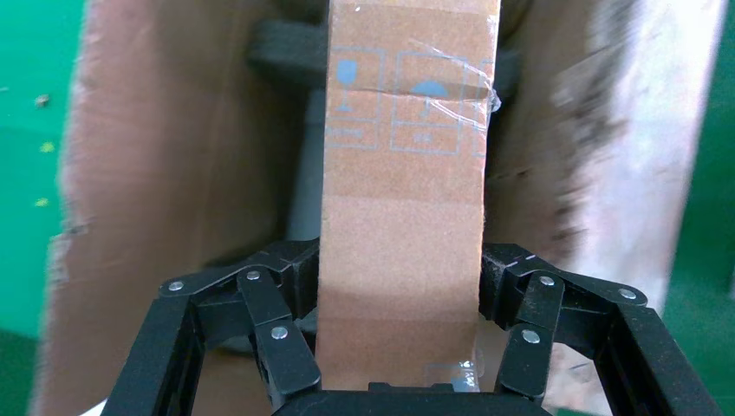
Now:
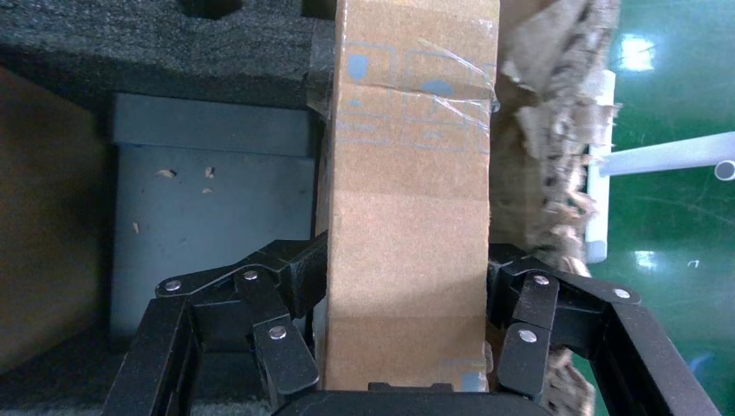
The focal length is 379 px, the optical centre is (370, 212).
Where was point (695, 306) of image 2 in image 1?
out of view
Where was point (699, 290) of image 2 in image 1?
out of view
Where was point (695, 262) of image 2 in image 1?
out of view
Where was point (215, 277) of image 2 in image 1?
on the gripper
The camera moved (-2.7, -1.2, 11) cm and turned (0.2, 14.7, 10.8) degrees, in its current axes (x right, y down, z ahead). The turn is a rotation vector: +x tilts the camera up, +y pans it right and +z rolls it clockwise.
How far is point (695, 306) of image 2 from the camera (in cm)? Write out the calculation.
Same point in image 1: out of view, so can't triangulate
Estimated depth ≈ 46.4 cm
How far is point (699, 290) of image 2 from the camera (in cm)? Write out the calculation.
Same point in image 1: out of view, so can't triangulate
Estimated depth ≈ 46.4 cm
